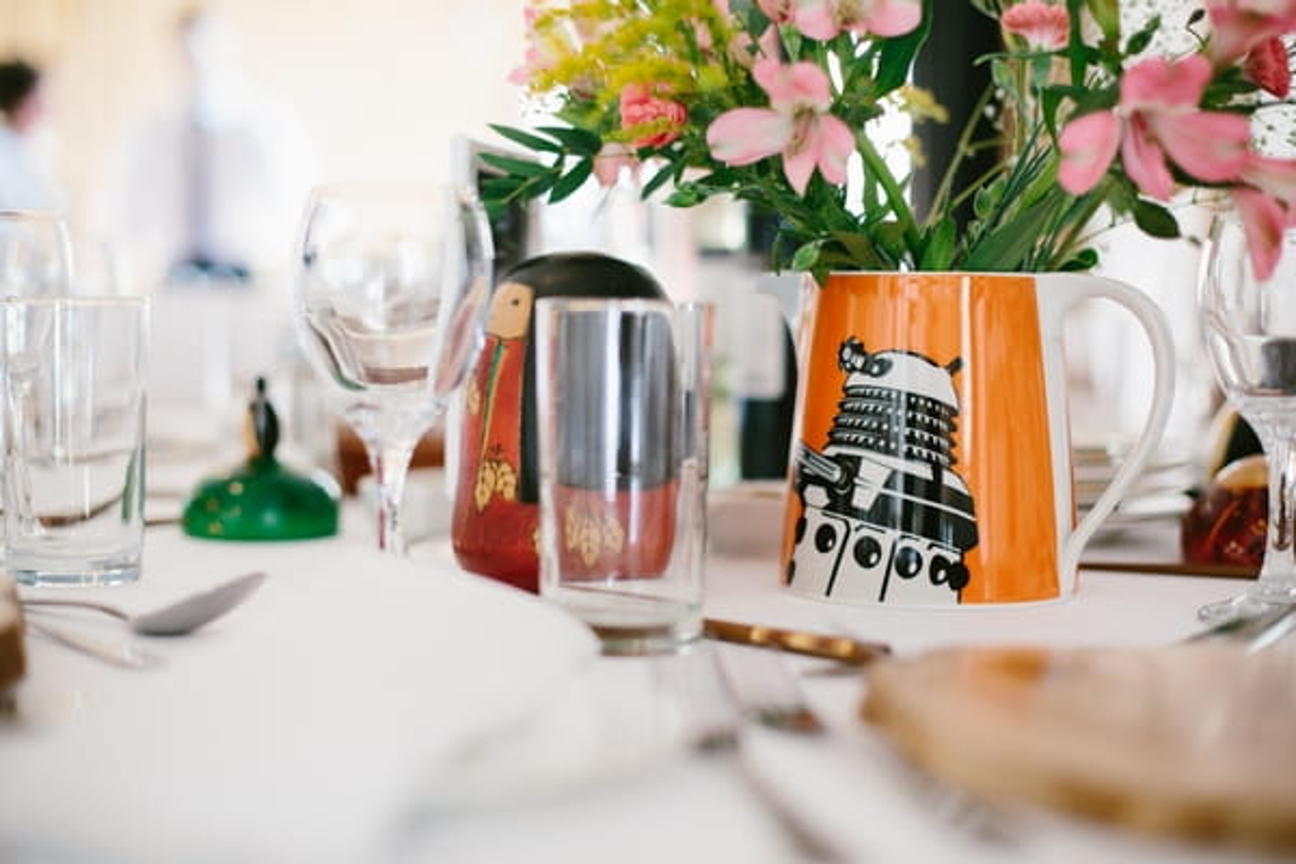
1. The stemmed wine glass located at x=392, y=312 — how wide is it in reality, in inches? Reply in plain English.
The span of the stemmed wine glass located at x=392, y=312 from edge to edge is 2.9 in.
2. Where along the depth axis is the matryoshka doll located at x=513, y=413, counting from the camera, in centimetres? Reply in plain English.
Measured from the camera, the matryoshka doll located at x=513, y=413 is 91.8 cm away.
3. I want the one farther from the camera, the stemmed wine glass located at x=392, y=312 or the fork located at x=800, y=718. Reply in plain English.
Given the stemmed wine glass located at x=392, y=312 and the fork located at x=800, y=718, the farther one from the lens is the stemmed wine glass.
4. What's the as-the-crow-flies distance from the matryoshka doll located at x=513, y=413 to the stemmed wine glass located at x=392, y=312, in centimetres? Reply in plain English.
The straight-line distance between the matryoshka doll located at x=513, y=413 and the stemmed wine glass located at x=392, y=312 is 8.9 cm.
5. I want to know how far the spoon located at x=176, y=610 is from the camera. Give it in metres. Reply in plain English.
The spoon located at x=176, y=610 sits 0.812 m from the camera.
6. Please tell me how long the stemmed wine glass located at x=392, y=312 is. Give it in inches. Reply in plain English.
Physically, the stemmed wine glass located at x=392, y=312 is about 5.8 in in length.
